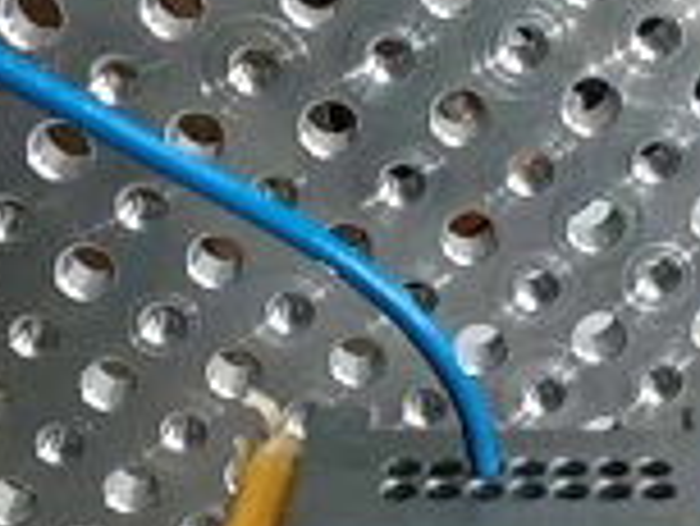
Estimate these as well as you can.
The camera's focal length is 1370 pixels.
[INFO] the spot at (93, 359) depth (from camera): 0.226 meters
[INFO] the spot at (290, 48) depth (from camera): 0.206 meters
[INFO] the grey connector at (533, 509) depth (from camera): 0.115 meters
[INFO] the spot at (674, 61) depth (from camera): 0.205 meters
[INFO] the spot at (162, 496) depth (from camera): 0.237 meters
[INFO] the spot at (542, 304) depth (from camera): 0.223 meters
